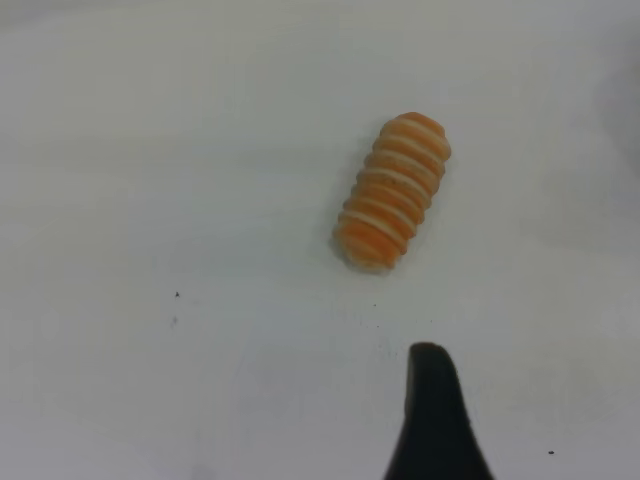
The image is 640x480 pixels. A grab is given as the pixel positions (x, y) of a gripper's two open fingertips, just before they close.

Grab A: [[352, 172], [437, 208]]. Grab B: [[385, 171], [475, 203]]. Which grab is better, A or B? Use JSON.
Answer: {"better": "A", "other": "finger_hits_object"}

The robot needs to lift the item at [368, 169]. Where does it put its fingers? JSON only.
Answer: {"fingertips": [[347, 174], [441, 211]]}

